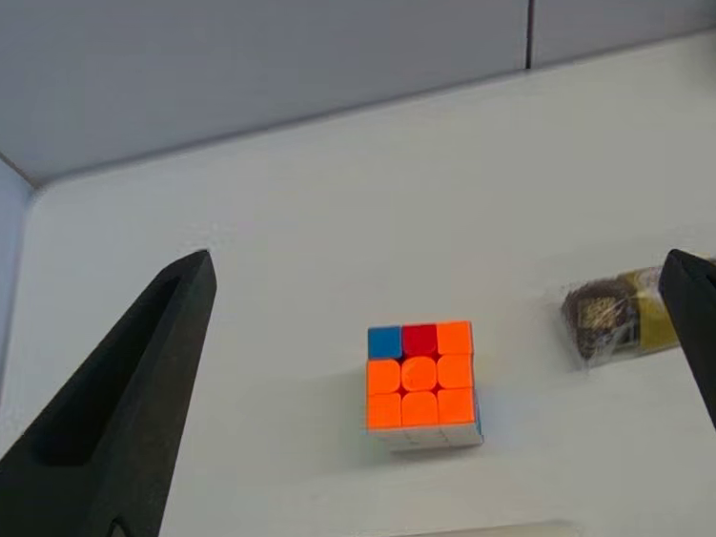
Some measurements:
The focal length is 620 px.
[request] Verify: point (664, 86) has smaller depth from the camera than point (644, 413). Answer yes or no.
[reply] No
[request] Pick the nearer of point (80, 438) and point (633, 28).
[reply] Point (80, 438)
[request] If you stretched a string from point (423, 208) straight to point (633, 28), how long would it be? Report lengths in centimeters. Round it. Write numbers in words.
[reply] Twenty-one centimetres
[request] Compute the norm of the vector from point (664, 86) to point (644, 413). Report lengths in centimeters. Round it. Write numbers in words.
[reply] Twenty-five centimetres
